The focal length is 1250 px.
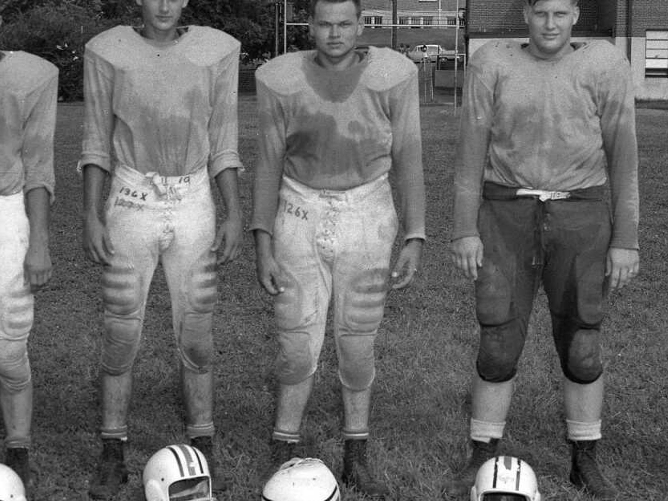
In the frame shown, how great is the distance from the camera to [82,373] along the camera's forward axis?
8960mm

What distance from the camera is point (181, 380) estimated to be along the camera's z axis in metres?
7.56

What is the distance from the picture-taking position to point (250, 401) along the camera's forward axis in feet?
27.0

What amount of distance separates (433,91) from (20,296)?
4855 cm

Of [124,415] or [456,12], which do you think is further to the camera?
[456,12]

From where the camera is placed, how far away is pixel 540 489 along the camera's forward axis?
255 inches

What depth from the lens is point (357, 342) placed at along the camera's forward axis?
6.44 metres

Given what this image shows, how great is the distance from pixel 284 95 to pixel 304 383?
1.52 meters

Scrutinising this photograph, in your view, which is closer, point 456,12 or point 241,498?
point 241,498

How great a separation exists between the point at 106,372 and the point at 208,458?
70 cm

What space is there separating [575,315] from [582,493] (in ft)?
3.06

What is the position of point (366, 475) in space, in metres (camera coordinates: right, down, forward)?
(0.16, 1.16, 6.50)

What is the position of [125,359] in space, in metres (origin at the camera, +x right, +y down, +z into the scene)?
(-1.08, 0.56, 6.44)

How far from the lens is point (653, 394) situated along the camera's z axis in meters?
8.45

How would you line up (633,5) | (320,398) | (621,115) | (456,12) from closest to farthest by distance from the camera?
1. (621,115)
2. (320,398)
3. (633,5)
4. (456,12)

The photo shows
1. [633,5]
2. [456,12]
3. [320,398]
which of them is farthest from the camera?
[456,12]

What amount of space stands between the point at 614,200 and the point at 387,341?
13.4 feet

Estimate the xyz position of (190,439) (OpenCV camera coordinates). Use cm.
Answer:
(-77, 101, 669)

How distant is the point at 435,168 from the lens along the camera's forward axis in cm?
2326

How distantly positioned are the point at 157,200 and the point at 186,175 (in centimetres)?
20

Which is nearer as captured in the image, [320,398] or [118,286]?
[118,286]

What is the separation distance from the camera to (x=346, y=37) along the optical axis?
243 inches

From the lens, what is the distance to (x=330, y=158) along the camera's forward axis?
6224 mm
